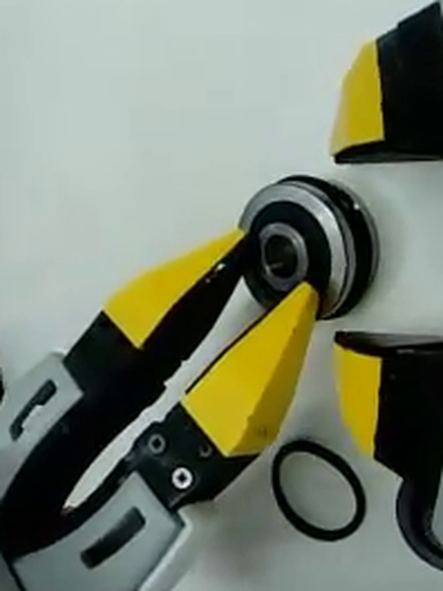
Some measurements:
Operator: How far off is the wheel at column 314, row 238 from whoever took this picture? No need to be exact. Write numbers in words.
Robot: One hundred twenty-seven millimetres.
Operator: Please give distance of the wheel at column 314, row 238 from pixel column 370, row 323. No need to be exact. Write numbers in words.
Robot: Thirty-four millimetres.
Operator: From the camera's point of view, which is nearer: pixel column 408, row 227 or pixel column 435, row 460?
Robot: Pixel column 435, row 460.
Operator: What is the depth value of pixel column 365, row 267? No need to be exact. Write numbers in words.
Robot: One hundred twenty-nine millimetres.
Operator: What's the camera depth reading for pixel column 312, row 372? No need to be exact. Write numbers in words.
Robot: One hundred sixty-two millimetres.
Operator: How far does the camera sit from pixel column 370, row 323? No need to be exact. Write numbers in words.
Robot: One hundred thirty-nine millimetres.
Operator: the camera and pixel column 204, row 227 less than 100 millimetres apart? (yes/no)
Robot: No.
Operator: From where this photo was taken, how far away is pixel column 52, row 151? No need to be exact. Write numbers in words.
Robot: Two hundred seventy-four millimetres.
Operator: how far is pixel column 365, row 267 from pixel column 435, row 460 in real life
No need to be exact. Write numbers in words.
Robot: Sixty-six millimetres.
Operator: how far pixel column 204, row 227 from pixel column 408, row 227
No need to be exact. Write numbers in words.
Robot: Eighty-six millimetres.
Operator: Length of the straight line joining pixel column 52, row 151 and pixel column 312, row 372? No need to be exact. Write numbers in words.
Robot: Two hundred twelve millimetres.
